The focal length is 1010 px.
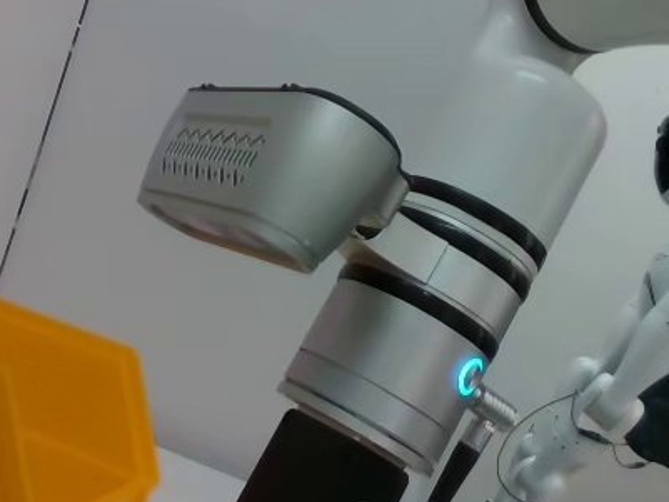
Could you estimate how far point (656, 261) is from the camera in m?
2.006

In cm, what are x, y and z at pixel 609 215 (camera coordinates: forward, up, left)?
(237.2, 8.1, -62.6)

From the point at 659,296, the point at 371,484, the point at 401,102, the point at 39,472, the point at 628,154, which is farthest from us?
the point at 628,154

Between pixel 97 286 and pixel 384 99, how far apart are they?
0.292 m

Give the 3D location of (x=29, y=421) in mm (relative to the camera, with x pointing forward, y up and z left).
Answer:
(539, -91, 163)

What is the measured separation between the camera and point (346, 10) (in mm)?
838

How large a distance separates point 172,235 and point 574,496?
1.672 metres

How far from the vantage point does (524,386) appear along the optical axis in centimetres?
239.9

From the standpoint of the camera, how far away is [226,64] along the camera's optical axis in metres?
0.851

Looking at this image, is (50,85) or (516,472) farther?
(516,472)

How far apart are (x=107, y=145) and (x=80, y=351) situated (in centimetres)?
36.8

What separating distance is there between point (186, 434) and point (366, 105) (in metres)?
0.313

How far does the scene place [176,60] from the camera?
856 mm

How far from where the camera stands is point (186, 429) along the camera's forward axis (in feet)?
2.793

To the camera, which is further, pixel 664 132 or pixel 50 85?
pixel 664 132

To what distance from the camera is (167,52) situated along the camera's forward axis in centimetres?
85.7

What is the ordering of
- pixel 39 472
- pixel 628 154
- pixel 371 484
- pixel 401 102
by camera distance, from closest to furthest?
pixel 371 484
pixel 39 472
pixel 401 102
pixel 628 154

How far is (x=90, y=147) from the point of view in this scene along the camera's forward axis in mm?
867

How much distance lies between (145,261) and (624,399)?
48.25 inches

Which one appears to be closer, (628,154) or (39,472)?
(39,472)

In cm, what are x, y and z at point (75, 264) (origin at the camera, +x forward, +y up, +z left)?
(87.0, -1.2, 22.4)

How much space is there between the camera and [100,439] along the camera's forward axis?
53.2 centimetres

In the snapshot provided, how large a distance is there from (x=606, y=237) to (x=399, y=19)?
1651 millimetres
